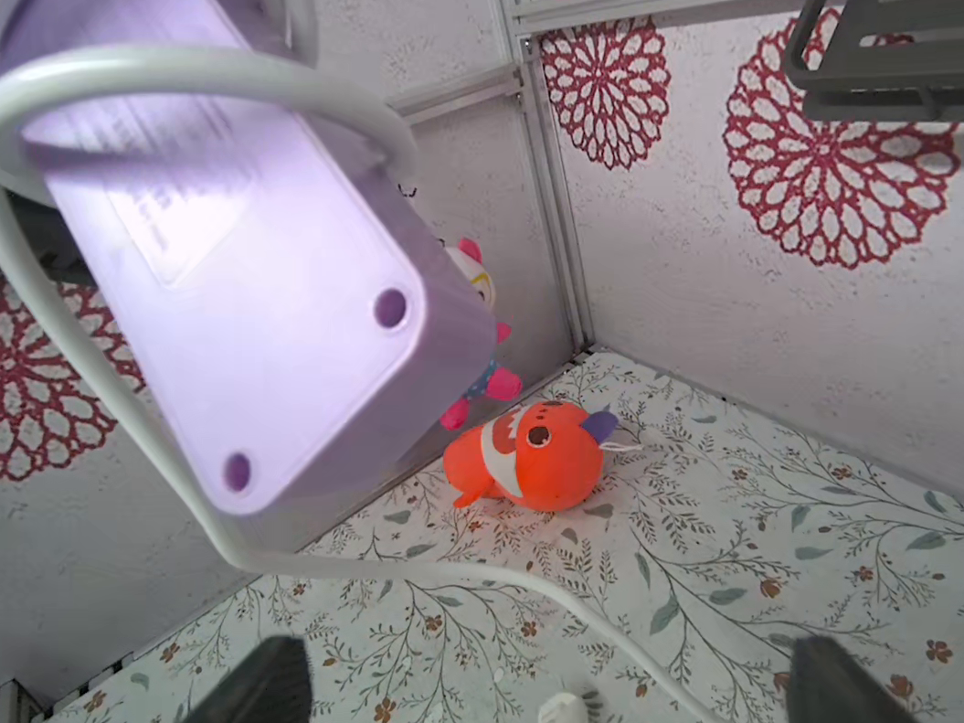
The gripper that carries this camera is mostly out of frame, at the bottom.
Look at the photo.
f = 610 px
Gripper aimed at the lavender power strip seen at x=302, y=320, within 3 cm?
nope
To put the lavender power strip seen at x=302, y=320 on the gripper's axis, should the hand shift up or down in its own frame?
up
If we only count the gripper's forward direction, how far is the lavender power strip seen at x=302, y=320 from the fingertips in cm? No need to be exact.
3 cm
